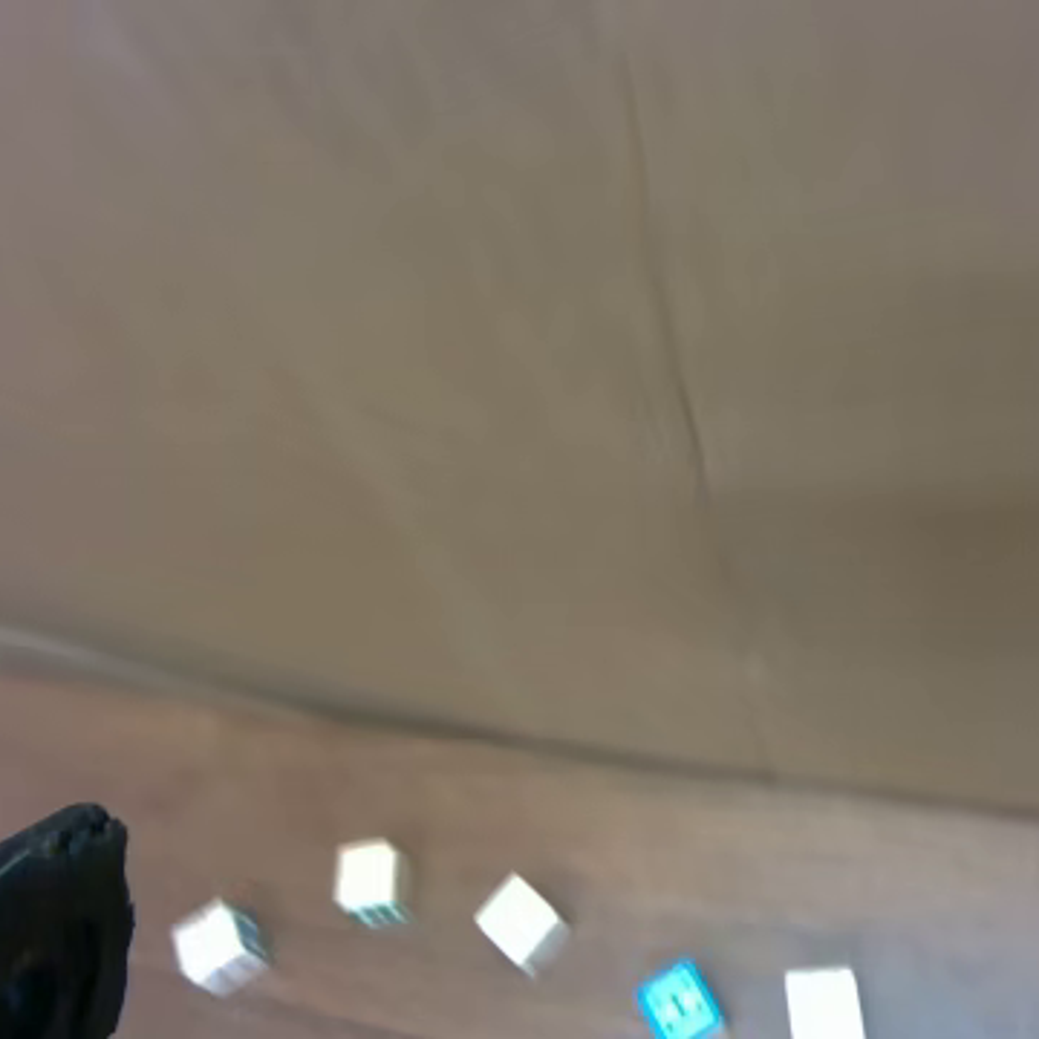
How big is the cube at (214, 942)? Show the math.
Physical size ≈ 4.5 cm
Opposite edges: (195, 912), (240, 982)
Apparent size = sqrt((240 - 195)^2 + (982 - 912)^2) = 83 px
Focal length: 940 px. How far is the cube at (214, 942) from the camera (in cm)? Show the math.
Distance = focal length * physical size / apparent size = 940 * 4.5 / 83 = 51.0 cm
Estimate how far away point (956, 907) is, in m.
0.453
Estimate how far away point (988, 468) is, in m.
0.288
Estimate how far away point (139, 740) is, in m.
0.642
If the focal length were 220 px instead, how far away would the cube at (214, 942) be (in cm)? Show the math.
Distance = focal length * physical size / apparent size = 220 * 4.5 / 83 = 11.9 cm
